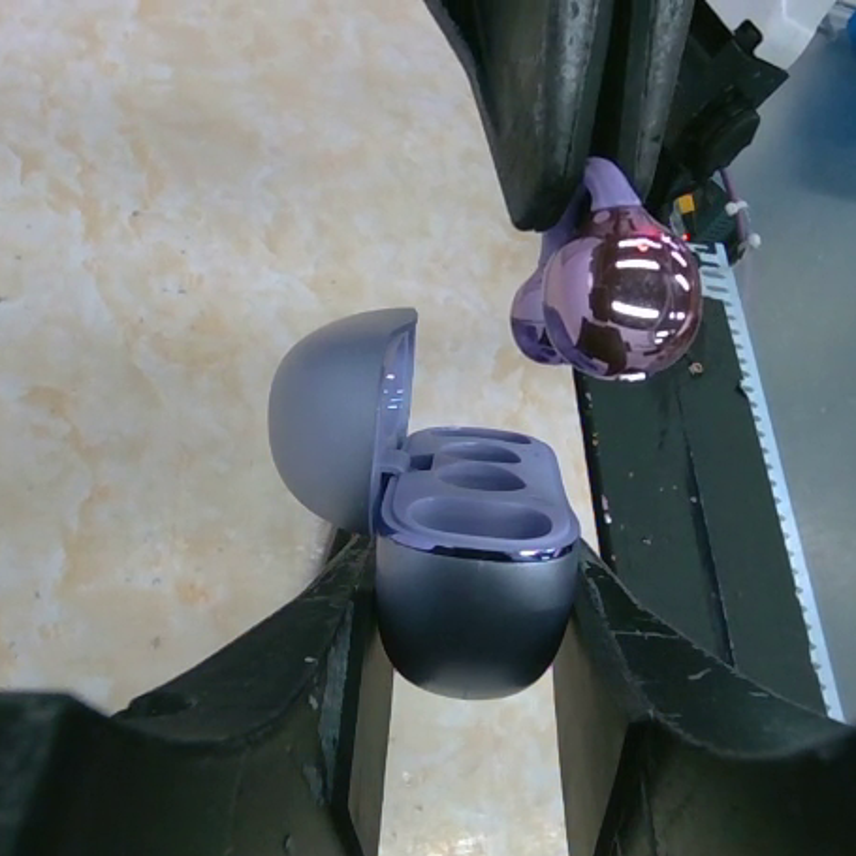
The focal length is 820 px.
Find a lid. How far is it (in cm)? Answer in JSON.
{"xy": [343, 377], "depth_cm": 10.3}
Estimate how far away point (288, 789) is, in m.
0.07
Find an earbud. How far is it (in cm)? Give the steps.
Position in the image: (608, 296)
Edge pixels: (577, 368), (652, 219)
Apparent size = √((652 − 577)² + (368 − 219)²) = 167 px
Real size ≈ 1.9 cm
Depth = focal length × real size / apparent size = 820 × 1.9 / 167 = 9.3 cm
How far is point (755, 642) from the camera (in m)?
0.44
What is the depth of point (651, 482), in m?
0.47
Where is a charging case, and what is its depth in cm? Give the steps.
Position in the image: (454, 493)
Edge pixels: (333, 323), (542, 673)
Apparent size = √((542 − 333)² + (673 − 323)²) = 408 px
Real size ≈ 5.4 cm
Depth = focal length × real size / apparent size = 820 × 5.4 / 408 = 10.9 cm
